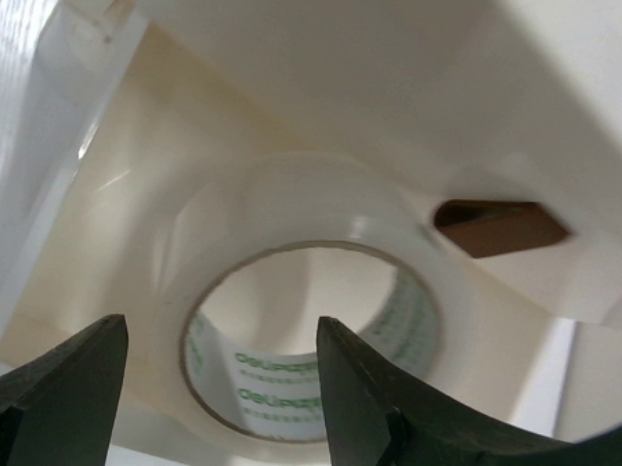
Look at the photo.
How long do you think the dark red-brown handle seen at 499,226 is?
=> 3.6 cm
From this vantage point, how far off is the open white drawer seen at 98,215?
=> 30.0 cm
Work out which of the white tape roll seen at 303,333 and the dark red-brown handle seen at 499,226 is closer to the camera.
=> the dark red-brown handle
